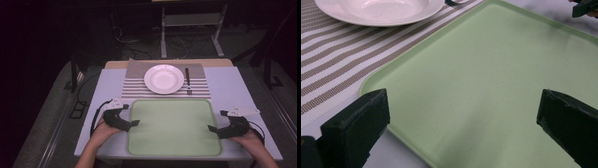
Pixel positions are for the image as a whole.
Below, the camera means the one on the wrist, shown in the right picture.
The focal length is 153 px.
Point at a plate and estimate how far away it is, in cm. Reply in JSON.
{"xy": [377, 10], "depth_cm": 28.5}
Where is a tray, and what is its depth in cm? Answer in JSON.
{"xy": [496, 70], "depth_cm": 23.0}
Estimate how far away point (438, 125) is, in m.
0.17
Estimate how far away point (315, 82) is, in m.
0.18
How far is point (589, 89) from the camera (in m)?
0.23
